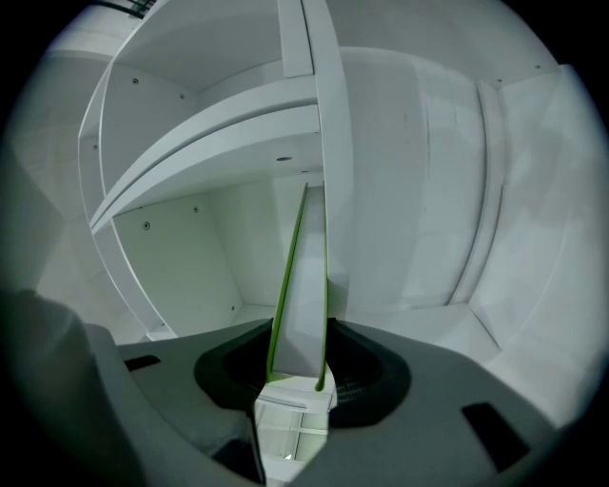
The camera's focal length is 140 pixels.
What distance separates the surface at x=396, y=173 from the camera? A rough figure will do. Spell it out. twenty-six centimetres
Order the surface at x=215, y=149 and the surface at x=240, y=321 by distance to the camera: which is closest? the surface at x=215, y=149
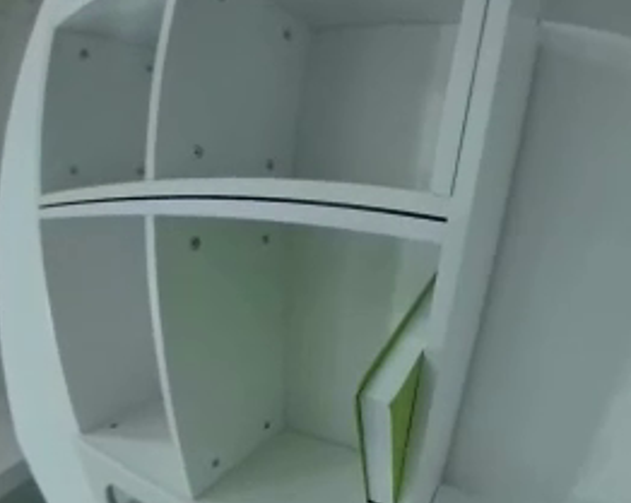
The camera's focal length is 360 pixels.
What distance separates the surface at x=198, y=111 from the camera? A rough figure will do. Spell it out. forty-four centimetres
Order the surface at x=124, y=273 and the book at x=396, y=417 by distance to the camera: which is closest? the book at x=396, y=417
